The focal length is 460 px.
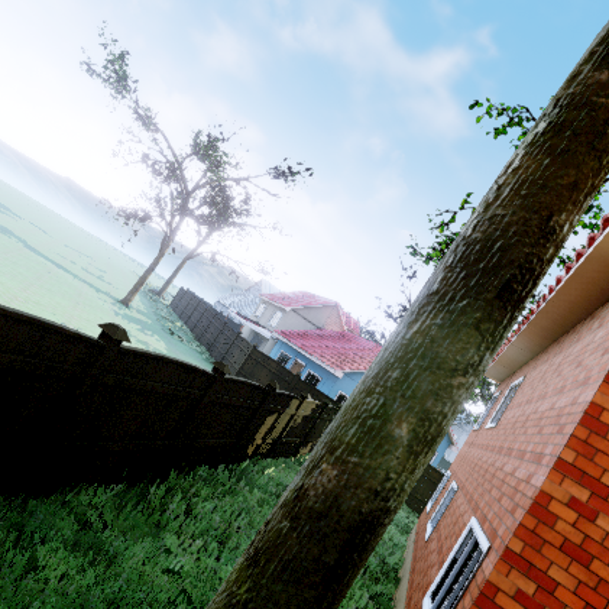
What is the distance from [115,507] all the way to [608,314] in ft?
24.6

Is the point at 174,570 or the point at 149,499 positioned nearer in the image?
the point at 174,570

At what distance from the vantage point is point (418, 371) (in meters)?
2.74

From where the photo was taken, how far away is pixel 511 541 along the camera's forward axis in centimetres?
447

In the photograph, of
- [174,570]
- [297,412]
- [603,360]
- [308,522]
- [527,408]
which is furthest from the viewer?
[297,412]

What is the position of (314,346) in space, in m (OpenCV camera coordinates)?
(0.66, 2.86, 31.17)

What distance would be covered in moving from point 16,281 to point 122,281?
28829 mm

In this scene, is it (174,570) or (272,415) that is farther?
(272,415)

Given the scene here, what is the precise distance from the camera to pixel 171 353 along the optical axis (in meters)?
22.7

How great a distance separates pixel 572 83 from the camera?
2878mm

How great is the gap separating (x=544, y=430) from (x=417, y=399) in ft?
13.0

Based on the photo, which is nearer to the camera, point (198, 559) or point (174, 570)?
point (174, 570)

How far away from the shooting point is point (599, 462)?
447 centimetres

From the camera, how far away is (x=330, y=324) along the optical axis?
4625 centimetres

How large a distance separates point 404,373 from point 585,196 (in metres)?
1.47

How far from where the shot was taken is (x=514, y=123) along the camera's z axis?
905 centimetres

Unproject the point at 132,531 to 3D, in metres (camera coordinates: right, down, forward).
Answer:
(-2.40, 3.16, 6.35)

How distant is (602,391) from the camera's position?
15.2 ft

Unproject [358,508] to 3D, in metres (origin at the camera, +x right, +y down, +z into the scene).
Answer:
(0.31, 1.18, 2.67)

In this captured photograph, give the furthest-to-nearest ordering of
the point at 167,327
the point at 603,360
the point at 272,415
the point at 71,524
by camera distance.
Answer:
the point at 167,327, the point at 272,415, the point at 71,524, the point at 603,360

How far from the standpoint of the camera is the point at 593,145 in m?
2.69

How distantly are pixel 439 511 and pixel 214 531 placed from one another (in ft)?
22.7

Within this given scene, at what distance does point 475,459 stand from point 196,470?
20.8ft
